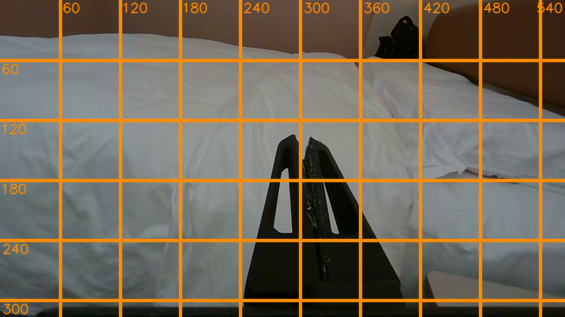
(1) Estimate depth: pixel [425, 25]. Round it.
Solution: 81 inches or so.
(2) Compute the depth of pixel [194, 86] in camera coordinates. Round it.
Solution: It's 33 inches away.
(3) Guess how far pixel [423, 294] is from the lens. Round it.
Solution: Somewhere near 18 inches.
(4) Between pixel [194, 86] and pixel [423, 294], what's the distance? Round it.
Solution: It comes to 29 inches.
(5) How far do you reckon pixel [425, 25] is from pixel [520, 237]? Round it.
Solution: roughly 81 inches
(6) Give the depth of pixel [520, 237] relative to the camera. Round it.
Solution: Around 17 inches.
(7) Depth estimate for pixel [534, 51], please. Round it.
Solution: It's about 35 inches away.
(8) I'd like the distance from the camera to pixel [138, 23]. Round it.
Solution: Its depth is about 106 inches.
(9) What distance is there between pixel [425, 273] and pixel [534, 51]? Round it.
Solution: Close to 35 inches.
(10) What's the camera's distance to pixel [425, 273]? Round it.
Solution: 18 inches from the camera.
